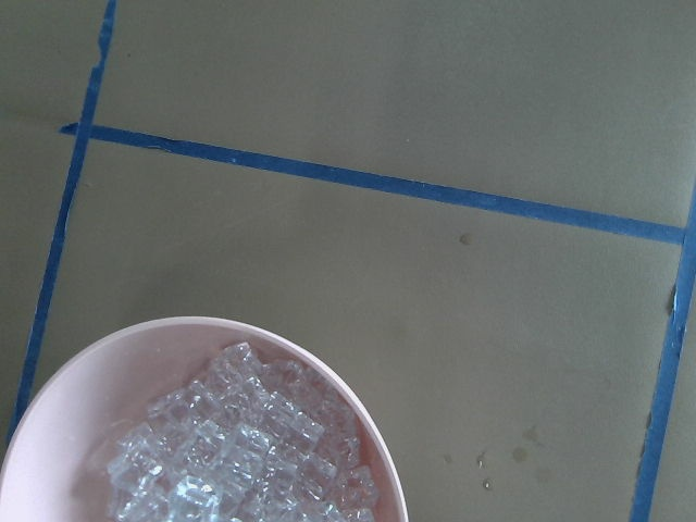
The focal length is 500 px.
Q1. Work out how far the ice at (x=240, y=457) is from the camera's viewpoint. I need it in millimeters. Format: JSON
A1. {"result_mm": 278}

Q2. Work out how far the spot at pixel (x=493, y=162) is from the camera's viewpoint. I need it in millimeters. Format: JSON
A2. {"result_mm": 315}

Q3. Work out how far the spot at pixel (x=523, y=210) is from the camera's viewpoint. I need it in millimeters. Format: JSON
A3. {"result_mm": 311}

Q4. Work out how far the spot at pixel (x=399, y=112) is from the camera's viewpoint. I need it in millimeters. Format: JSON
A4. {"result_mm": 325}

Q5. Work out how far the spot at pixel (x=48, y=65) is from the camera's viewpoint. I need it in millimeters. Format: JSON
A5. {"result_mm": 363}

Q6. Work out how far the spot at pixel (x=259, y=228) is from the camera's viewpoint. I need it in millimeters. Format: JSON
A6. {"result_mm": 334}

